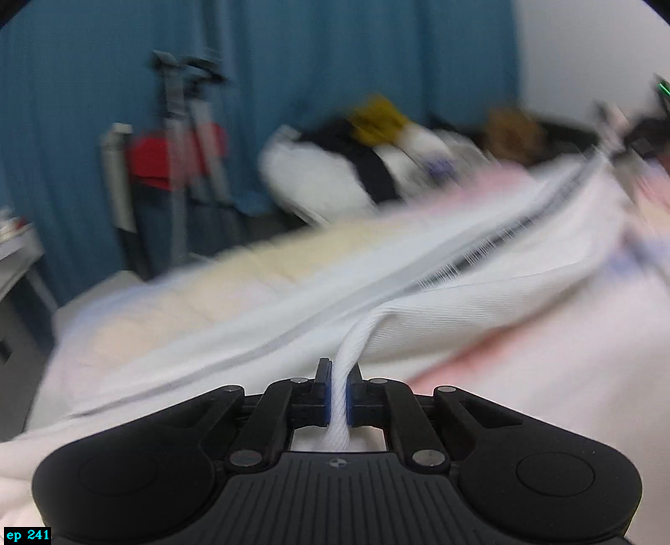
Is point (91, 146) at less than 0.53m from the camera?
No
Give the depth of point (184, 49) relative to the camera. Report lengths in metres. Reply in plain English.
Seen from the camera, point (184, 49) lies at a depth of 0.896m.
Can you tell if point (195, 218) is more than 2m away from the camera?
No
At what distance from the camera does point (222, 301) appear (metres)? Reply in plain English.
Point (222, 301) sits 0.321m from the camera.
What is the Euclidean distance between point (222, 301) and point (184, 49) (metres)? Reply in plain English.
Going straight from point (222, 301) to point (184, 49) covers 1.299m.
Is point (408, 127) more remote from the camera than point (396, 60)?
No
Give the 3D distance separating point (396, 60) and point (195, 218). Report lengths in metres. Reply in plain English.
The distance from point (396, 60) to point (195, 218) is 1.264m.
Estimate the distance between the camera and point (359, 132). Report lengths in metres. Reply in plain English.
Judging by eye, point (359, 132) is 1.103m from the camera.
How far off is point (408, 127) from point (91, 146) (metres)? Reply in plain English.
The estimated distance from point (408, 127) to point (91, 146) is 1.335m.
